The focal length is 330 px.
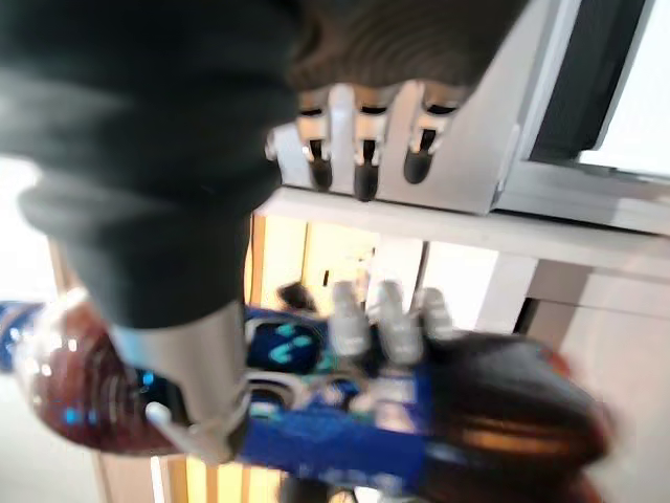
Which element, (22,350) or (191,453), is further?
(22,350)

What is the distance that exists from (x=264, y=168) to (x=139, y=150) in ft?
0.082

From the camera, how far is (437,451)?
0.406 ft

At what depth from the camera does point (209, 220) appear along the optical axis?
63mm

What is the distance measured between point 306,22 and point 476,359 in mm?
132

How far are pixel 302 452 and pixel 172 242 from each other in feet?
0.356

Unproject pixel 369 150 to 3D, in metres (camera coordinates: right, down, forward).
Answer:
(0.026, -0.061, 0.172)

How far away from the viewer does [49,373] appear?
0.123m

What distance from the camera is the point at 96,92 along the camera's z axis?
0.045 meters

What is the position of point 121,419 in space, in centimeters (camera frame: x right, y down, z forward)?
(-7.3, 5.7, 12.3)

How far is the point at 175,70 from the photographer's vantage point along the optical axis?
0.047m

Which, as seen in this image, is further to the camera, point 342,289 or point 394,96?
point 342,289

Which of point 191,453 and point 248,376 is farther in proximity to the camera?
point 248,376

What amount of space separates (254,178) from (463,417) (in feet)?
0.379

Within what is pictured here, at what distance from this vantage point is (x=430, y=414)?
5.03 inches

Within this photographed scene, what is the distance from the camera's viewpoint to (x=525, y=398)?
0.126m

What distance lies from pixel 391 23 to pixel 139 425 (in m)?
0.148

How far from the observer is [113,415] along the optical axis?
4.84 inches

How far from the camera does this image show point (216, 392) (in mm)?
90

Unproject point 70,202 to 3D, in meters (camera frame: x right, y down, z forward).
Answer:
(-0.043, -0.011, 0.057)

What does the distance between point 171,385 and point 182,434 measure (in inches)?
0.70
